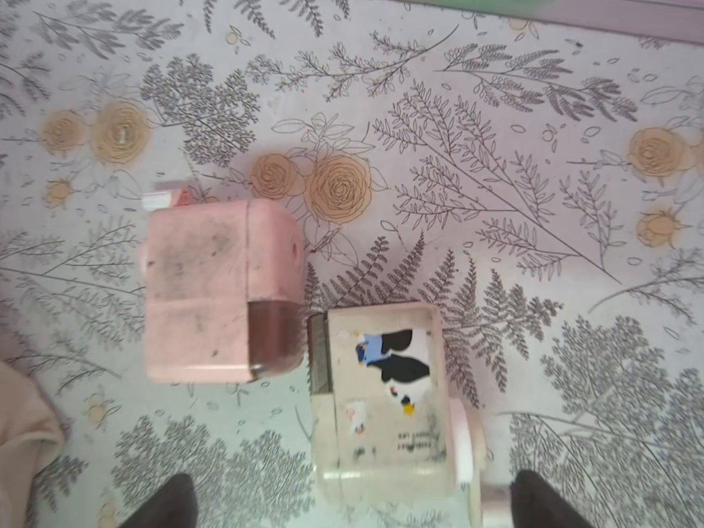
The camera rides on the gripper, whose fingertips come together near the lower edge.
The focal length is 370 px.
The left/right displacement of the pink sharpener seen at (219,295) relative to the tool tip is 0.060 metres to the left.
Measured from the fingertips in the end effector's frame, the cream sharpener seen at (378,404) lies 0.010 metres to the right, 0.026 metres down and 0.059 metres forward.
